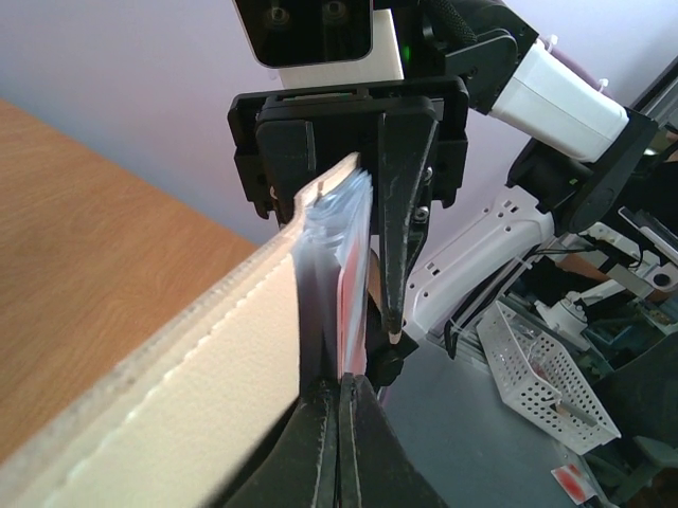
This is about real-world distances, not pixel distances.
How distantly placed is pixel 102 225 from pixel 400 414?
0.475 meters

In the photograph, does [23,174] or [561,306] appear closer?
[23,174]

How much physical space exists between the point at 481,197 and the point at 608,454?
1.430 m

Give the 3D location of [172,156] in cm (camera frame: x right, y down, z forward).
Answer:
(-27.6, -16.0, 69.7)

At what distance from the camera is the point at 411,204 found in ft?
0.464

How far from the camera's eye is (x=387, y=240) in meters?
0.136

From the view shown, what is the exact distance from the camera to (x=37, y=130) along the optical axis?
2.061 ft

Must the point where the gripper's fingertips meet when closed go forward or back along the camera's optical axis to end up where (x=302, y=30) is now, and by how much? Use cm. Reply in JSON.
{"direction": "forward", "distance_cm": 4.7}

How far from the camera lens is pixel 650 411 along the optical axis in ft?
5.408

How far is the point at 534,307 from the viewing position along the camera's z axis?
4.433 feet

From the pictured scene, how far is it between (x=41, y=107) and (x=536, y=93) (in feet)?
2.430

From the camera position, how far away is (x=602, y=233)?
0.655 meters

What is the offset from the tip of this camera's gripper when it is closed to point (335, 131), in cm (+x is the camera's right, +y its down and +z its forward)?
(-0.1, -8.1, 6.7)

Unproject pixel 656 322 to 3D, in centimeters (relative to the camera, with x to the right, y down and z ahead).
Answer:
(239.0, 53.2, 306.0)

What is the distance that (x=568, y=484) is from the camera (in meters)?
0.654

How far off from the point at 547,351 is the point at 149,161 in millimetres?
937

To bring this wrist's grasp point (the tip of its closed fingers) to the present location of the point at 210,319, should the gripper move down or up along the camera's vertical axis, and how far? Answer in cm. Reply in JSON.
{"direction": "up", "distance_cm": 2.3}

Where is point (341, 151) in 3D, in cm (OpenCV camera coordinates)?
(0.2, -4.0, 16.8)

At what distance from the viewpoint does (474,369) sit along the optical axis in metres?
0.803

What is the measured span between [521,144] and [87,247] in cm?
65.1

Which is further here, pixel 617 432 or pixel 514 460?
pixel 617 432

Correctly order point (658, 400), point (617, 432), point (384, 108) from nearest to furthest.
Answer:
1. point (384, 108)
2. point (617, 432)
3. point (658, 400)

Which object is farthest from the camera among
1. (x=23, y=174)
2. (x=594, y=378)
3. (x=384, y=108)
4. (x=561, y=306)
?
(x=594, y=378)

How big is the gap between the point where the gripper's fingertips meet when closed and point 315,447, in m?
0.032

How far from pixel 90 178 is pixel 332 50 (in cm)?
58.4

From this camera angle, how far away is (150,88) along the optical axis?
657 mm

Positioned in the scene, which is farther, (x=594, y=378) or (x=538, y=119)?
(x=594, y=378)
